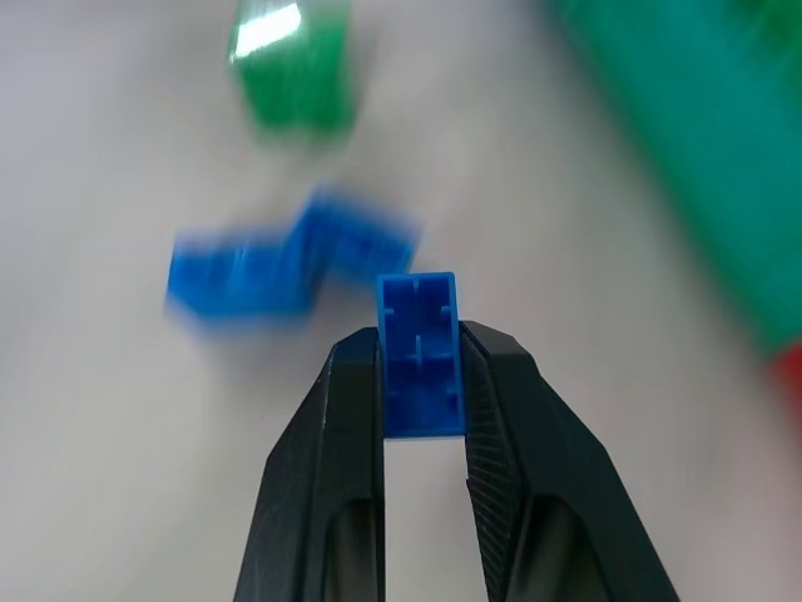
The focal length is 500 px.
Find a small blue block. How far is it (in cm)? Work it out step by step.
Position in the image: (420, 353)
Endpoints: (415, 273), (425, 436)
Apparent size = sqrt((425 - 415)^2 + (436 - 273)^2) = 163 px
Actual size ≈ 3.1 cm
Depth = focal length * actual size / apparent size = 500 * 3.1 / 163 = 9.5 cm
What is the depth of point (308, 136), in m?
0.164
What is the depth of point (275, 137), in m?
0.165
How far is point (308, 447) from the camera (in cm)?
6.5
